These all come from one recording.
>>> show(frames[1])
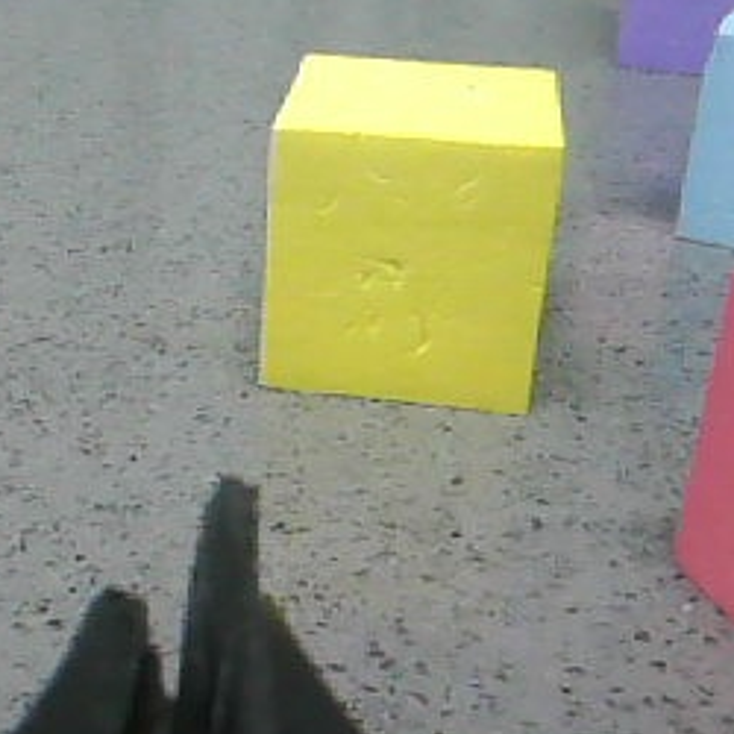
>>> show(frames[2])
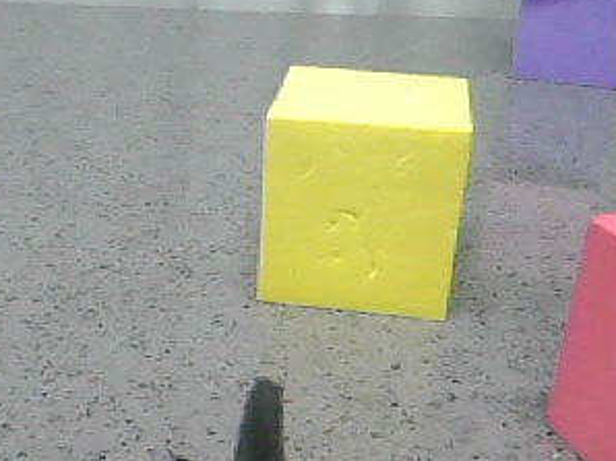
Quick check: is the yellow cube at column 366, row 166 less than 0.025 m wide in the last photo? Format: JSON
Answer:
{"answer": false}
